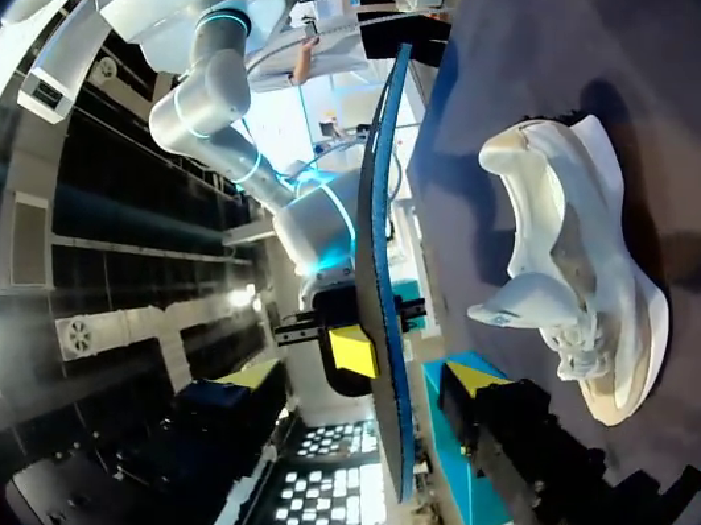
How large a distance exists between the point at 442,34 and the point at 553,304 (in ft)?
5.343

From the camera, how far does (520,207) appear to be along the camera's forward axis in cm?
22.2

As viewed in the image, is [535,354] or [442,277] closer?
[535,354]

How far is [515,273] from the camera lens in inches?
8.09

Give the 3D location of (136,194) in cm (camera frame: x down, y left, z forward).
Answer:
(-112.8, 365.2, 362.3)

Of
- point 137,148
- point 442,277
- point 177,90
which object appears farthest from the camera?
point 137,148

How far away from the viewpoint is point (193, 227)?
5.042 meters

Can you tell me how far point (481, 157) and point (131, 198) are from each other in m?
5.103

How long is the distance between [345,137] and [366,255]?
3.870 metres

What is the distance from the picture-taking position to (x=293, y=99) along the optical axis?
1.766 meters

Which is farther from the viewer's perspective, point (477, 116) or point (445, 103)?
point (445, 103)

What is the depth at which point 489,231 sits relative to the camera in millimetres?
456

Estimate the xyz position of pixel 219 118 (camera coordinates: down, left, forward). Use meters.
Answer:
(-0.234, 0.216, 0.377)

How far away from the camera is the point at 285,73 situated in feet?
3.936

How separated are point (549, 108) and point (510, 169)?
115 mm

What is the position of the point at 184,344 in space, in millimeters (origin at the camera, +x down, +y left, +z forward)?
(1549, 3138, 4428)

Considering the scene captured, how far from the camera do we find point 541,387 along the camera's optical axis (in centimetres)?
32.6

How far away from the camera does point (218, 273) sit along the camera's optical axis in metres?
5.824

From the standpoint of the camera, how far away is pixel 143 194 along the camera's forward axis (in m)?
3.777

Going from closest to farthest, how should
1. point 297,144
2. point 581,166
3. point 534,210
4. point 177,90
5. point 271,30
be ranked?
point 581,166 → point 534,210 → point 177,90 → point 271,30 → point 297,144

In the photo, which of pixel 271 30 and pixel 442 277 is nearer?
pixel 271 30

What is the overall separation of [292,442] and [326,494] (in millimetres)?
1886

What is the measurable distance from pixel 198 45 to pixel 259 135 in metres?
1.635
